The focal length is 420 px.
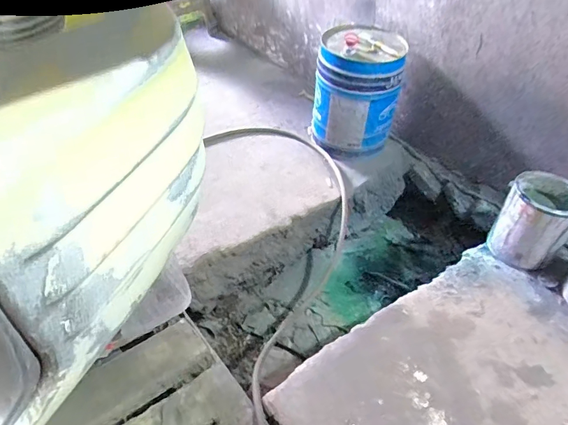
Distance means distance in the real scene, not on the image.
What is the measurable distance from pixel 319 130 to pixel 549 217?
74.9 cm

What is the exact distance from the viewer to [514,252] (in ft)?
3.524

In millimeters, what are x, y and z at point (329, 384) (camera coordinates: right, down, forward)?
(90, 337, 822)

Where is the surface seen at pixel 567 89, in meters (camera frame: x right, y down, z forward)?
(0.674, -0.294, 0.987)

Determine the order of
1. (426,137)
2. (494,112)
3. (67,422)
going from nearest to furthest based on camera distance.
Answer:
1. (67,422)
2. (494,112)
3. (426,137)

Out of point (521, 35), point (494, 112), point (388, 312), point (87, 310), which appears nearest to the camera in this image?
point (87, 310)

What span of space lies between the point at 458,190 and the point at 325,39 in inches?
25.30

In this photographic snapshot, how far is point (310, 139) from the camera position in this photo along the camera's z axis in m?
1.487

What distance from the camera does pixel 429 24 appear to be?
1.263 metres

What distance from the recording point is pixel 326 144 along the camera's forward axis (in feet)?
4.672

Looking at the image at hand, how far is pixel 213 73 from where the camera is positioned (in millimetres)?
1727

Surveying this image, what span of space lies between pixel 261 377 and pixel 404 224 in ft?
2.619

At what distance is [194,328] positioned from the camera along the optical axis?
3.110ft

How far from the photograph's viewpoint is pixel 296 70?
5.922 feet

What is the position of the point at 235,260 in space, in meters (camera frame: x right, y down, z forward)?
(-0.131, 0.131, 1.154)

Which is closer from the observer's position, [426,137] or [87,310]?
[87,310]

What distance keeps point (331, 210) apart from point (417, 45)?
0.591 metres

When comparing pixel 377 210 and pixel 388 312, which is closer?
pixel 388 312

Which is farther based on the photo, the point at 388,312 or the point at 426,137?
the point at 426,137

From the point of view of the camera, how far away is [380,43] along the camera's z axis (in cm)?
128.3

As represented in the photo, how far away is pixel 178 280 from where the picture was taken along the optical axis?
0.670m

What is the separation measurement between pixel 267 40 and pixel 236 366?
1422 mm

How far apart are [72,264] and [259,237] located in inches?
38.91
